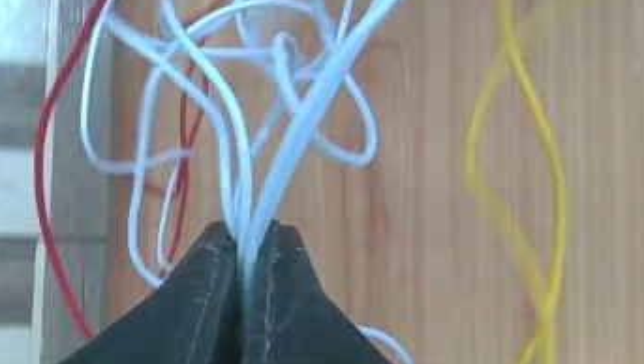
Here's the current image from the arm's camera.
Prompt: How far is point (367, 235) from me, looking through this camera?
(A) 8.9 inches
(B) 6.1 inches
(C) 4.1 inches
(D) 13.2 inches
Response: (D)

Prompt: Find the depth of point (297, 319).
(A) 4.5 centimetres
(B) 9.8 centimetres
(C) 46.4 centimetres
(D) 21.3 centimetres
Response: (B)

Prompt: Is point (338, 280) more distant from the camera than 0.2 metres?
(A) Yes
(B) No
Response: (A)

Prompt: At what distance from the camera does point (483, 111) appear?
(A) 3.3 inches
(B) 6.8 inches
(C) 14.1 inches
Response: (C)

